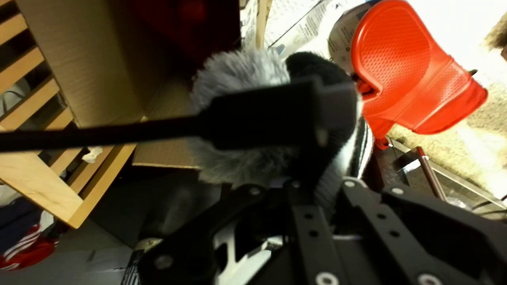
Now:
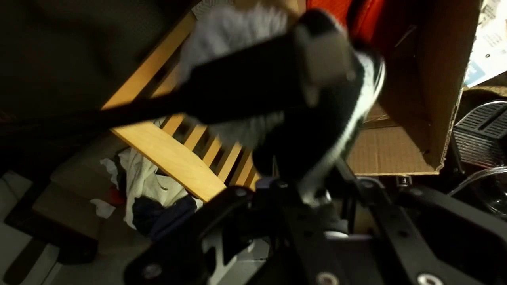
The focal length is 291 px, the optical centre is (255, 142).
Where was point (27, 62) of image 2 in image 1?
out of view
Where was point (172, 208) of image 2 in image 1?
[8, 207]
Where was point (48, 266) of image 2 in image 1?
out of view
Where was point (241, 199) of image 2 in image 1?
on the gripper
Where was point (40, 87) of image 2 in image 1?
out of view
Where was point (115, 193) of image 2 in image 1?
out of view
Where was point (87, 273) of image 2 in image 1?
out of view
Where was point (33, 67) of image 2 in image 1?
out of view
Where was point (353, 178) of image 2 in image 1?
on the gripper
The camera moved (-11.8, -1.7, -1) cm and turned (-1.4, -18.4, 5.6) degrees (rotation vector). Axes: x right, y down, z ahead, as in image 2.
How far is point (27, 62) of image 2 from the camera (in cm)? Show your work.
In image 1: out of view, so can't triangulate
Depth ≈ 138.9 cm
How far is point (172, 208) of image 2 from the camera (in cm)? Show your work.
In image 1: (8, 207)
Lens distortion: small
Without the rotation = (8, 207) rotated by (1.4, 18.4, -5.6) degrees = (144, 204)
Parallax in x = 144 - 172 = -28 px
Pixels from centre = 144 - 255 = -111 px
Depth = (focal length × move right - pixels from centre × move ahead) / parallax = (291 × (-11.8) - (-111) × (-1)) / (-28) = (-3433.8 - 111) / (-28) = -3544.8 / (-28) = 126.6 cm
